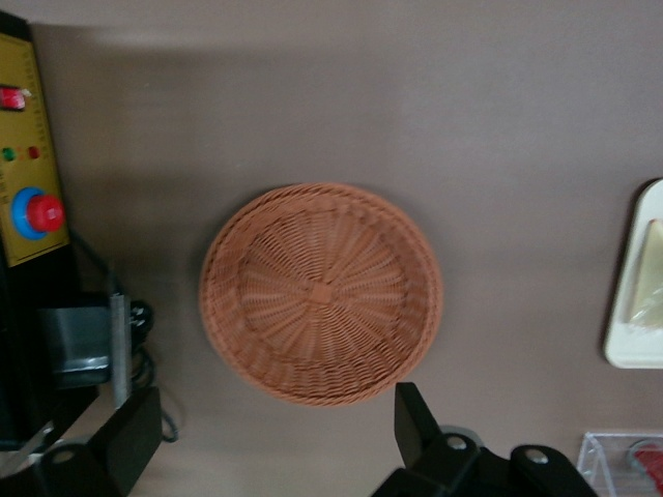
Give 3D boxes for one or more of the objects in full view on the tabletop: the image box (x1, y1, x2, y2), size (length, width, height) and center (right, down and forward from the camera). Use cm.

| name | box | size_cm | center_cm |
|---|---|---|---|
| round wicker basket | [200, 183, 442, 406] | [28.2, 28.0, 5.8] | [-1.3, 6.0, 51.0] |

